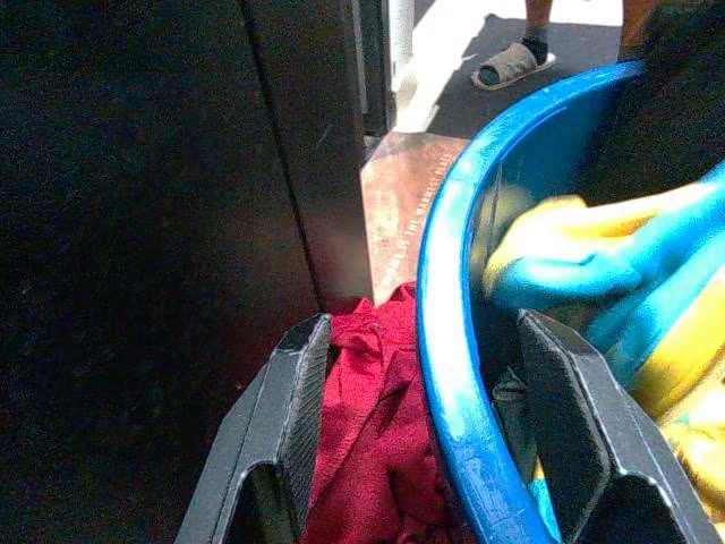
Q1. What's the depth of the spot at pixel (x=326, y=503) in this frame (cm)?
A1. 25.8 cm

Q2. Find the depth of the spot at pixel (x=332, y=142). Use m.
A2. 0.285 m

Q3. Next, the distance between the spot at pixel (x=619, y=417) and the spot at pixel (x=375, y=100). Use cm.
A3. 102.3 cm

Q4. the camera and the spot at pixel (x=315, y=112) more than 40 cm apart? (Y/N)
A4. N

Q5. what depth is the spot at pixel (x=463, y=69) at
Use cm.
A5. 124.6 cm

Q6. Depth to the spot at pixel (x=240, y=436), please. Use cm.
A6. 7.4 cm

